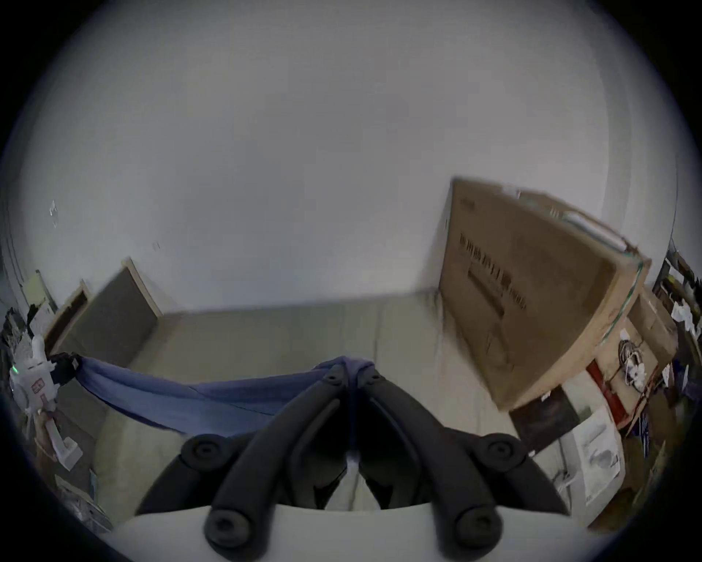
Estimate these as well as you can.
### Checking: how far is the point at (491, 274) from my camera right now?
Maybe 49.4 cm.

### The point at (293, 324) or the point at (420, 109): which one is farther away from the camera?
That's the point at (293, 324).

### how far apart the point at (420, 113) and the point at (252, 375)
About 99.2 cm apart.

